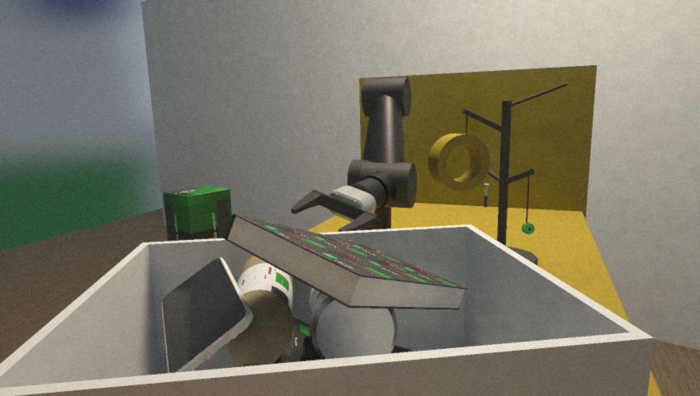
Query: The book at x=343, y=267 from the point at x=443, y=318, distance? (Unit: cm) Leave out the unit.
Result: 33.1
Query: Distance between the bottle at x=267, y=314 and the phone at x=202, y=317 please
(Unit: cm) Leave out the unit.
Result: 5.8
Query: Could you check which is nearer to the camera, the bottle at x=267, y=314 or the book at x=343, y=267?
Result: book
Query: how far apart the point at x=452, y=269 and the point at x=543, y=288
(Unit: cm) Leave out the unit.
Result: 18.6
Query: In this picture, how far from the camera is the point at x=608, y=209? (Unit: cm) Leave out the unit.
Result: 250.4
